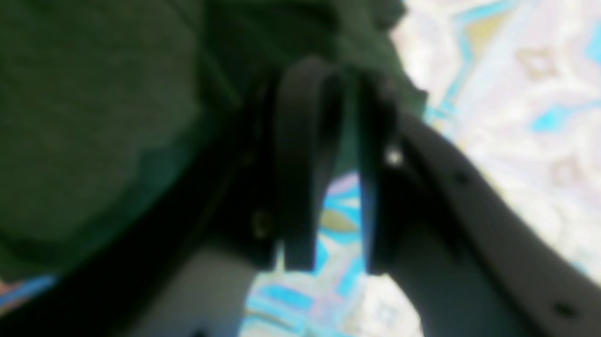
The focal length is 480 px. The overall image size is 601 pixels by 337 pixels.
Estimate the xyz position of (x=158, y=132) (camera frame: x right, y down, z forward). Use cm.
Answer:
(-4.7, -1.2, 16.2)

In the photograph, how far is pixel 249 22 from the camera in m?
0.148

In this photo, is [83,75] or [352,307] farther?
[352,307]

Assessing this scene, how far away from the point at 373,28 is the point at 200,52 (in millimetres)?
56

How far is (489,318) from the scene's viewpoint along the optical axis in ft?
0.203

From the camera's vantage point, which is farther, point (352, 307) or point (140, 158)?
point (352, 307)

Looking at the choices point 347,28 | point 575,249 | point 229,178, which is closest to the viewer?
point 229,178

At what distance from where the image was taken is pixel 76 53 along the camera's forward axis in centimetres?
15.6

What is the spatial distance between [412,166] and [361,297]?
127mm

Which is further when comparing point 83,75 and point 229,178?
point 83,75

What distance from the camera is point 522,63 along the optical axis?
0.165 meters

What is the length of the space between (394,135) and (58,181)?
0.419ft

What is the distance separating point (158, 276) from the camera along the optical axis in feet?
0.210

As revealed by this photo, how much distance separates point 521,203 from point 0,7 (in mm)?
192

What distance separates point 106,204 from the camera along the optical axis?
0.560 feet

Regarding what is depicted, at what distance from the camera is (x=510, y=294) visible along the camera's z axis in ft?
0.185

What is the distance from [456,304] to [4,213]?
0.159 metres

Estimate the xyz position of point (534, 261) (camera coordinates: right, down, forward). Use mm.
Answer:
(31, 12, 62)

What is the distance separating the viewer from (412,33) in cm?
16.4

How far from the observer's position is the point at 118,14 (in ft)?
0.496

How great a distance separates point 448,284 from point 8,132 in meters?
0.152

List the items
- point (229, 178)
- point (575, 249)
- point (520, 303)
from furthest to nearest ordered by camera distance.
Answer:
point (575, 249), point (229, 178), point (520, 303)

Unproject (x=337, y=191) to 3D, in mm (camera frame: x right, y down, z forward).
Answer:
(15, 9, 185)
